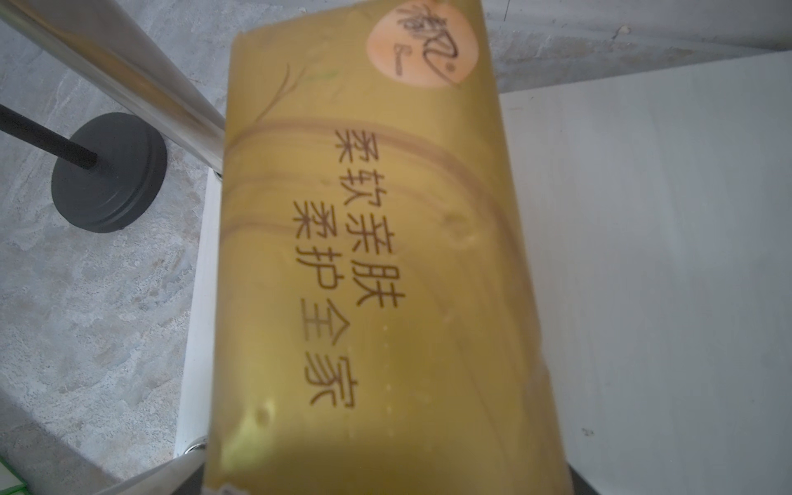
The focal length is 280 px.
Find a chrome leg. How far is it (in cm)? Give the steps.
Pixel: (128, 77)
Endpoints: (105, 92), (146, 34)
Apparent size = √((146 - 105)² + (92 - 34)²) = 71 px
Physical size ≈ 2.9 cm
Depth = focal length × physical size / apparent size = 280 × 2.9 / 71 = 11.4 cm
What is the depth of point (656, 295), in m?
0.118
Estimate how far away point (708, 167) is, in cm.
12.5
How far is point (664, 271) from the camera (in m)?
0.120
